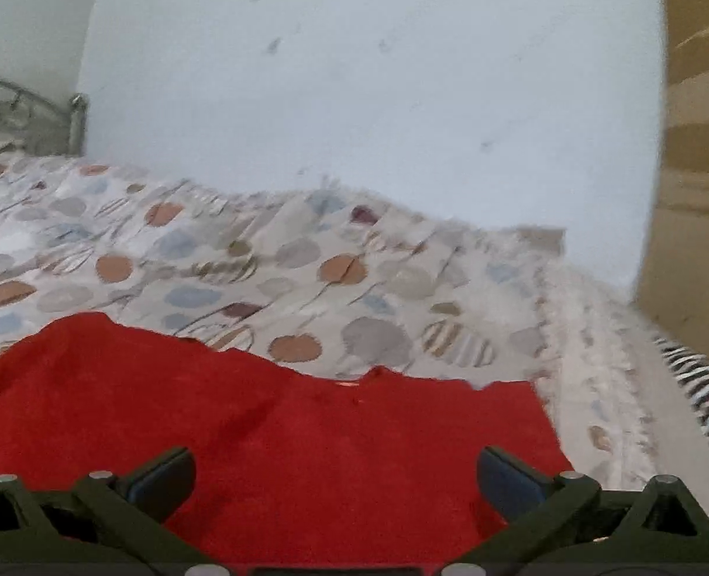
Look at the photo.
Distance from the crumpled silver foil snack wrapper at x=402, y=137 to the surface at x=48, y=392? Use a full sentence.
This photo doesn't show any crumpled silver foil snack wrapper.
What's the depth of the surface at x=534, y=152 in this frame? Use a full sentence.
The camera depth at the surface at x=534, y=152 is 1319 mm.
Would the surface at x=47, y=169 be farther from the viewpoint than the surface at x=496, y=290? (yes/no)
yes
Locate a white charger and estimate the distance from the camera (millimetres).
This photo doesn't show any white charger.
